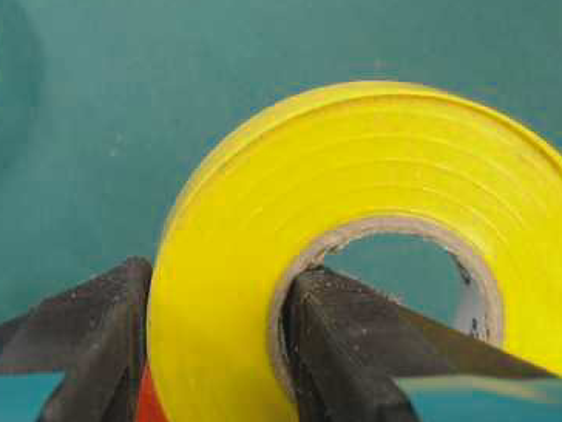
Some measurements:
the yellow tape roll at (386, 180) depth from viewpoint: 5.0in
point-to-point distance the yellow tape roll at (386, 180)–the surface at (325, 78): 4.9in
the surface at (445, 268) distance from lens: 9.5in
